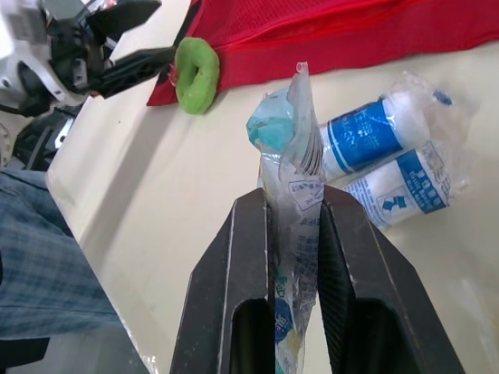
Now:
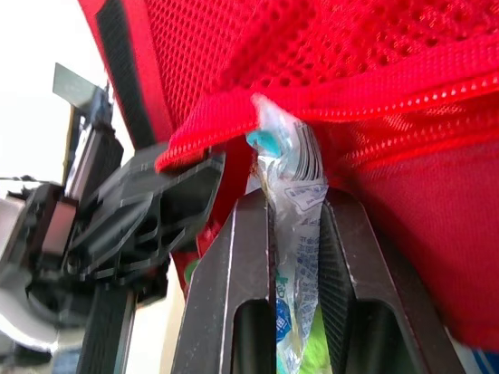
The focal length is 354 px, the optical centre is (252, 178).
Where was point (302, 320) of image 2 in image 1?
moved
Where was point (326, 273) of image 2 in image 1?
on the gripper
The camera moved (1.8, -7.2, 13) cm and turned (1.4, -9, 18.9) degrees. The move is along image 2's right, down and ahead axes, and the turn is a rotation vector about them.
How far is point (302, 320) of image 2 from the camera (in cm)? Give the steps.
In image 1: it moved, so can't triangulate
Estimated depth: about 8.8 cm
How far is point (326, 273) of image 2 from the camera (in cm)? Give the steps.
In image 1: it moves with the camera, so can't triangulate
Estimated depth: about 7.3 cm
